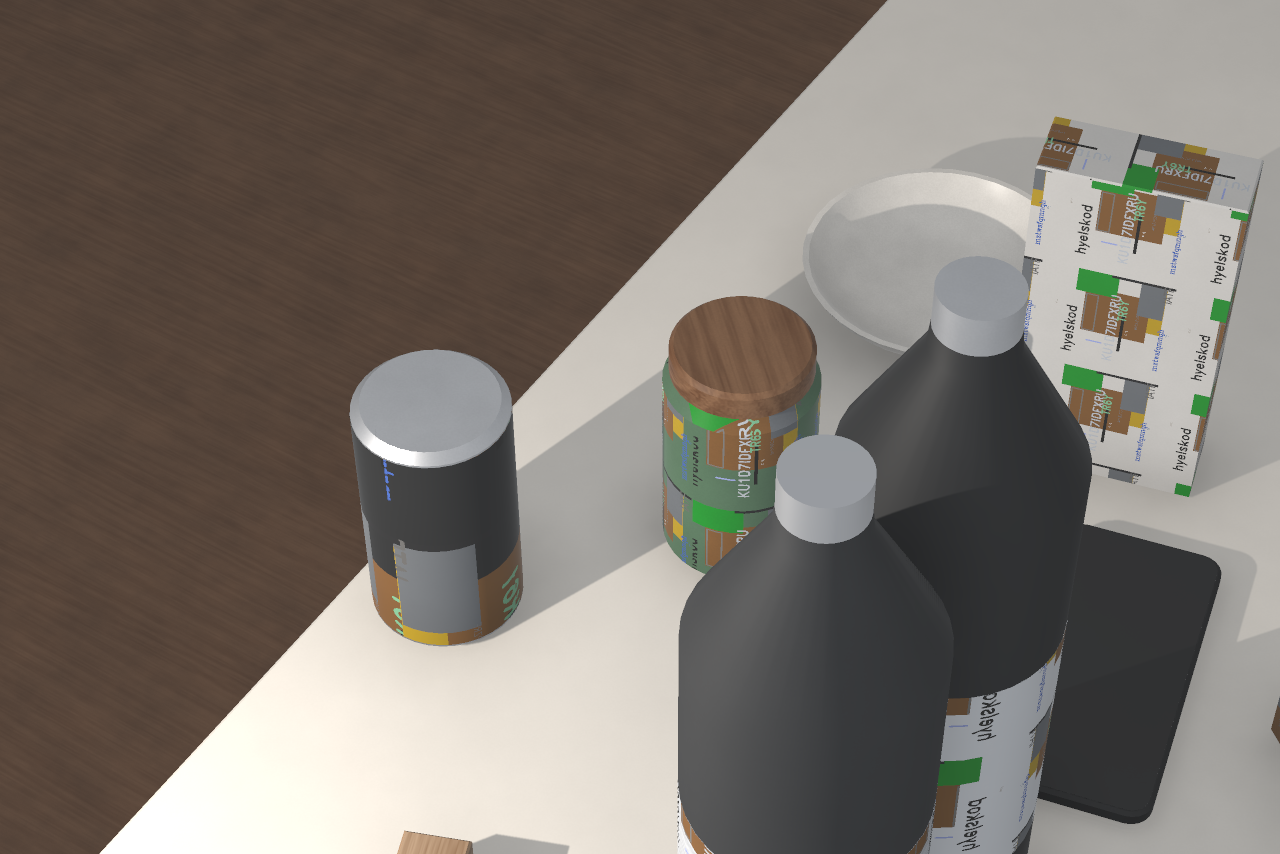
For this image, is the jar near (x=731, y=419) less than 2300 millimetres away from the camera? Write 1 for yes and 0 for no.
1
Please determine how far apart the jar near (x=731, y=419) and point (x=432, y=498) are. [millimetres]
128 millimetres
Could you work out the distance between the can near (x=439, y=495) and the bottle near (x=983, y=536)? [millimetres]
278 millimetres
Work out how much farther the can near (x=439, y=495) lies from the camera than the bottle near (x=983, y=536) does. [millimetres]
199 millimetres
